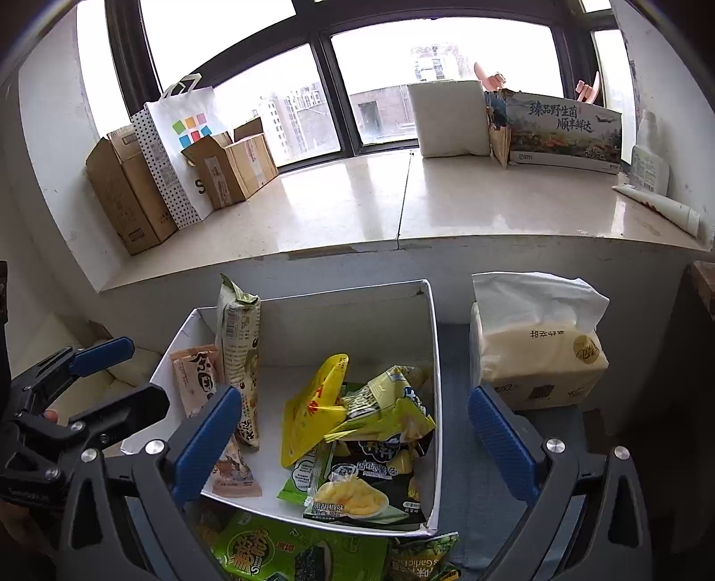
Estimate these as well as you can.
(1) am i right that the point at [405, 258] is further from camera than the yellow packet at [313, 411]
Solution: yes
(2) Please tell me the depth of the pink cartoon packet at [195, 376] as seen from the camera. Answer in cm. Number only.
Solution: 26
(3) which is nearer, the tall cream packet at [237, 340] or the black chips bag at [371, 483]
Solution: black chips bag
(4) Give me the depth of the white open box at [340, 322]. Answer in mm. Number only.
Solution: 287
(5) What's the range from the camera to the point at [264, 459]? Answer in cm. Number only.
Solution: 27
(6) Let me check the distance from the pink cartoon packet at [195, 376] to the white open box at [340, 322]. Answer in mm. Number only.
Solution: 170
